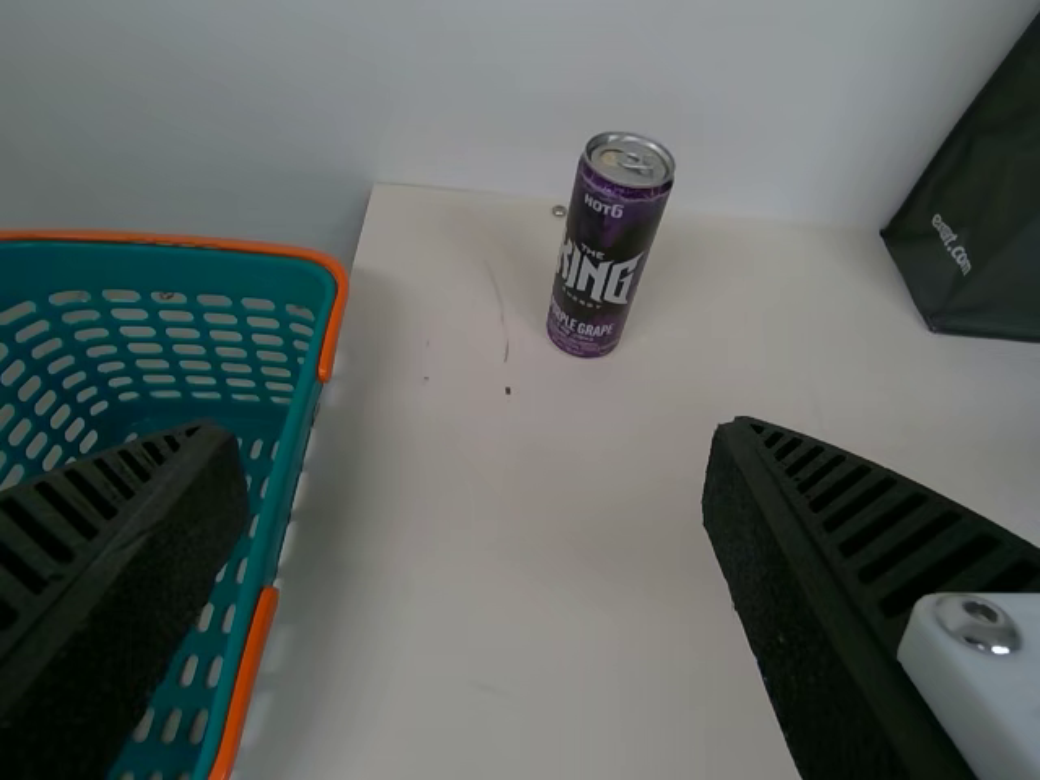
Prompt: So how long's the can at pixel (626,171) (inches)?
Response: Roughly 6.1 in.

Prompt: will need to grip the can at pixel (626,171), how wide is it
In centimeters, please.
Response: Close to 5.2 cm.

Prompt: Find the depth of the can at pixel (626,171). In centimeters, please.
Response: Maybe 36.0 cm.

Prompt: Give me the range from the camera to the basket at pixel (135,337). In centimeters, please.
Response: It's roughly 50.0 cm from the lens.

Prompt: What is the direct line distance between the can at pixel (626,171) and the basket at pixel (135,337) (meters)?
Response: My estimate is 0.401 m.

